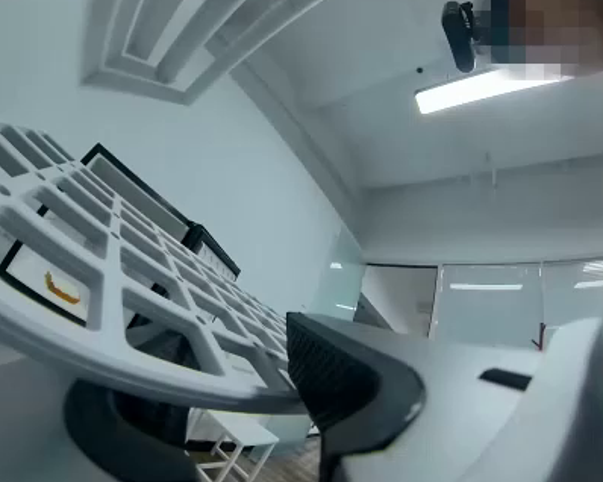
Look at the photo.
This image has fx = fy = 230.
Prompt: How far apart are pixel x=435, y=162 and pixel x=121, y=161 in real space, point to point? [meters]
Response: Approximately 2.888 m.

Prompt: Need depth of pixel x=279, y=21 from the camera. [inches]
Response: Approximately 25.5 in.

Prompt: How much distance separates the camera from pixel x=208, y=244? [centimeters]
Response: Approximately 74.3 cm.

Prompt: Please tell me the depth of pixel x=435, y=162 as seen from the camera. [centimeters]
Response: Approximately 239.6 cm.

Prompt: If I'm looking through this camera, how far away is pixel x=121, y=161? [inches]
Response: Approximately 33.7 in.

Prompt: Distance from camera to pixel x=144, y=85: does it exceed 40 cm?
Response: Yes.

